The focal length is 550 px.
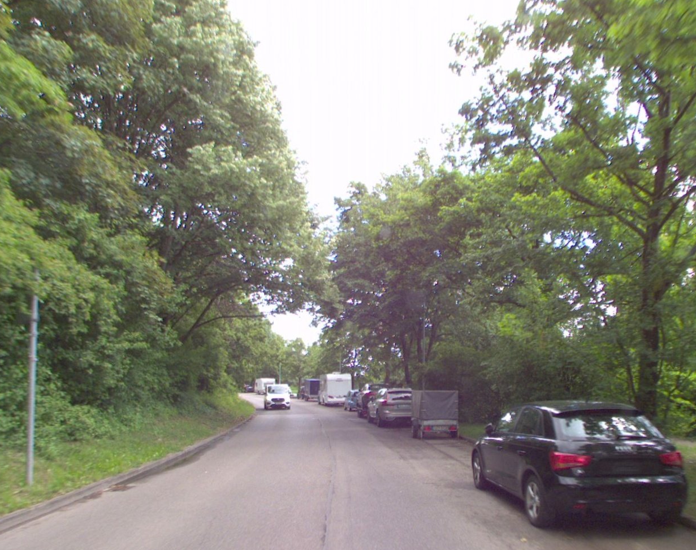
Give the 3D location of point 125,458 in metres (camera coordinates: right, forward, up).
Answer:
(-4.55, 10.75, -3.67)

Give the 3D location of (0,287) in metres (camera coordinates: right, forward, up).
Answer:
(-4.64, 7.53, -0.20)

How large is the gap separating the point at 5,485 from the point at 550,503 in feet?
22.5

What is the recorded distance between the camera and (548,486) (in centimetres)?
566

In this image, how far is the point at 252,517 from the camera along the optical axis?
633 centimetres

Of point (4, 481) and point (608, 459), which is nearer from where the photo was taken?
point (608, 459)

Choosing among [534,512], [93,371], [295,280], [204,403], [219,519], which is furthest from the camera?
[204,403]

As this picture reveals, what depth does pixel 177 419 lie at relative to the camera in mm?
19121

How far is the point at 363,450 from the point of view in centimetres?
1367

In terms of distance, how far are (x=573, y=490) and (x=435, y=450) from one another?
8.48 meters

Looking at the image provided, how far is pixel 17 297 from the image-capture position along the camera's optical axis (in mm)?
7706

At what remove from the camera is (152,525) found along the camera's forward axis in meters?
6.04

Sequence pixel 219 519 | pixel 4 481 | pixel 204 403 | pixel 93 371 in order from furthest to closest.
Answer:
pixel 204 403, pixel 93 371, pixel 4 481, pixel 219 519

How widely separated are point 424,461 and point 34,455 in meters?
7.48

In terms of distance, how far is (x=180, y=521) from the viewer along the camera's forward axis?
6214 mm

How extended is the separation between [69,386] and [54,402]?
148 cm

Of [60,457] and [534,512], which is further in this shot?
[60,457]

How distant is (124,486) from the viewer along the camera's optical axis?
8758 millimetres

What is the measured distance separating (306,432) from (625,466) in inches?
619

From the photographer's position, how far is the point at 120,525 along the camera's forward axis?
600cm

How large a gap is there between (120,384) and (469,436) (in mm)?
10207

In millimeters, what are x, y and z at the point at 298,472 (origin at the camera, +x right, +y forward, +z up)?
(-979, 10139, -3758)

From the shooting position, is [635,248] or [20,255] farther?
[635,248]
